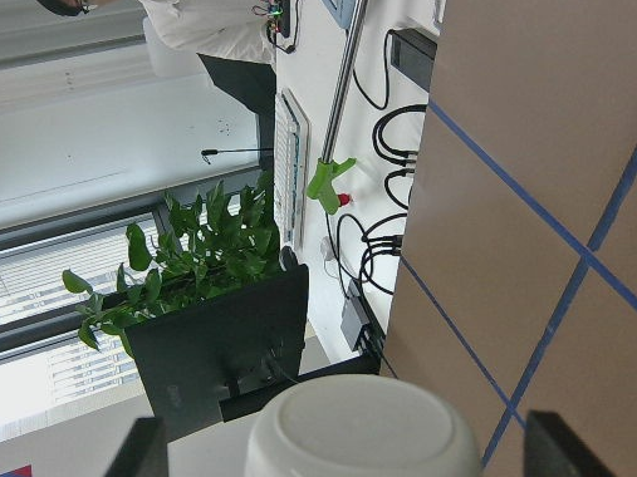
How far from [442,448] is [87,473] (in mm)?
2580

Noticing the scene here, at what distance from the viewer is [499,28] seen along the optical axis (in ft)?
1.58

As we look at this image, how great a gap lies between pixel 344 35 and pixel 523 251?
53.1 cm

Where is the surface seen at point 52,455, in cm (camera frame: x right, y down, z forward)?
(-109.9, 89.4, 240.7)

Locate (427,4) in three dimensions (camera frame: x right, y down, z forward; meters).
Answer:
(0.131, -0.281, 0.696)

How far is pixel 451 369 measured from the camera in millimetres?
743

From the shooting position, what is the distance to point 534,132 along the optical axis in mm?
480

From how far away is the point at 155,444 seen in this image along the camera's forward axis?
134 mm

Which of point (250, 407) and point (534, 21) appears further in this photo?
point (250, 407)

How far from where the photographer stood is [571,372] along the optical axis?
1.732ft

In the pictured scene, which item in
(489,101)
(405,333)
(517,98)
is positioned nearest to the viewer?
(517,98)

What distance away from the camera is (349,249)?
1.18 meters

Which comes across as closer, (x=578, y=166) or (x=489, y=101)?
(x=578, y=166)

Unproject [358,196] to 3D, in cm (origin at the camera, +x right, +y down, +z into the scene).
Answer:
(7.3, -7.7, 106.0)

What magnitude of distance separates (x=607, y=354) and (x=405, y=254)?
323 mm

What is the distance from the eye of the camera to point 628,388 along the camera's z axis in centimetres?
46.7

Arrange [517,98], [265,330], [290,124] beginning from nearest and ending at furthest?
[517,98] → [265,330] → [290,124]

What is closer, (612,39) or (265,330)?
(612,39)

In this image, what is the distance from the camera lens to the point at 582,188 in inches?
17.75

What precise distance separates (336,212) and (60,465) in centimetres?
194.8

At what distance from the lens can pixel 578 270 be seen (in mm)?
482

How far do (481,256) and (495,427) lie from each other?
214 millimetres

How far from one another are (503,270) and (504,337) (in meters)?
0.08
